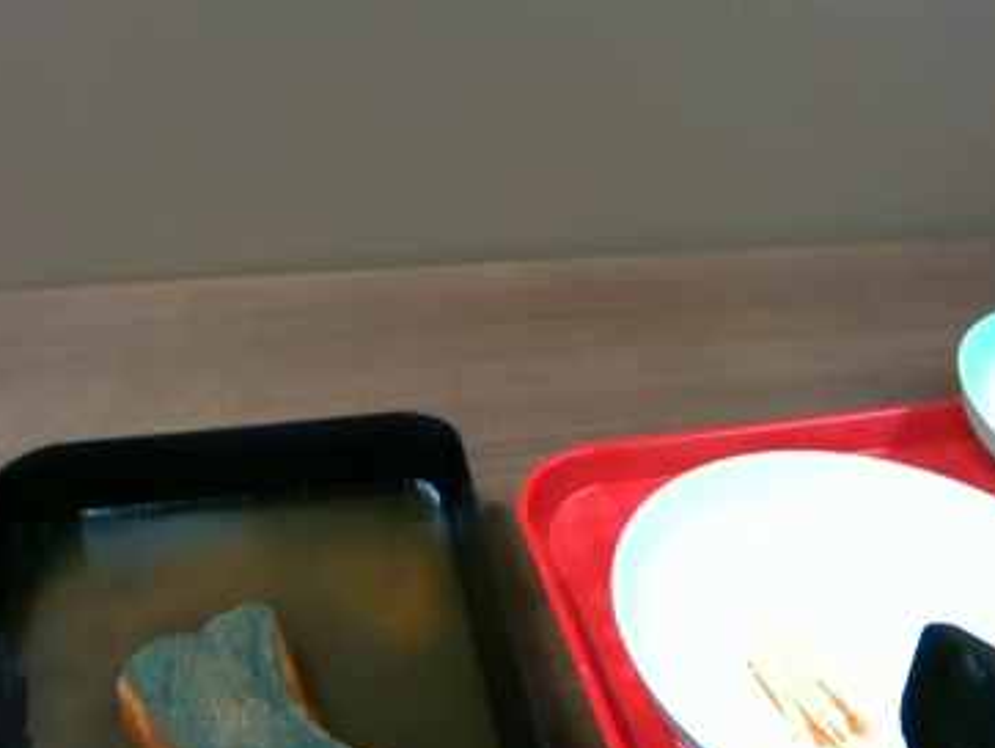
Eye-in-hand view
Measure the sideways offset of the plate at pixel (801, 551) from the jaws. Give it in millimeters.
135 millimetres right or so.
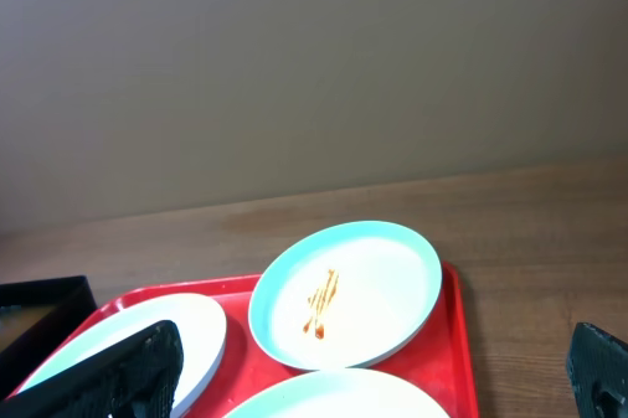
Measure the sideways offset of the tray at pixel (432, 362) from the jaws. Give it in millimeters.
44 millimetres right or so.
